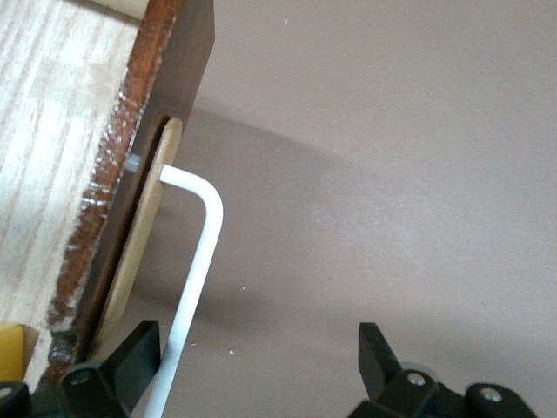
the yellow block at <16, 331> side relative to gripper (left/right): Left
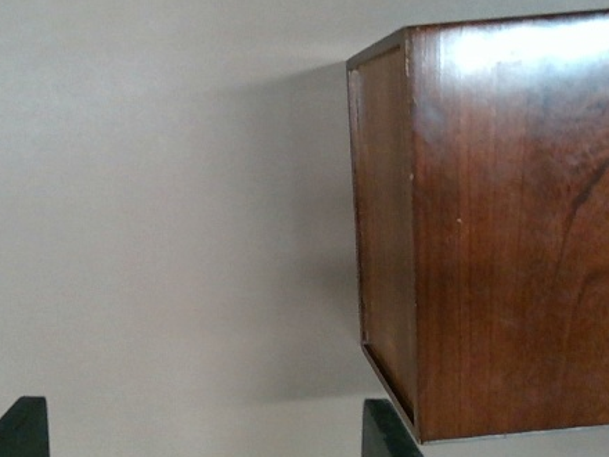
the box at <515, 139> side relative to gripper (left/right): Right
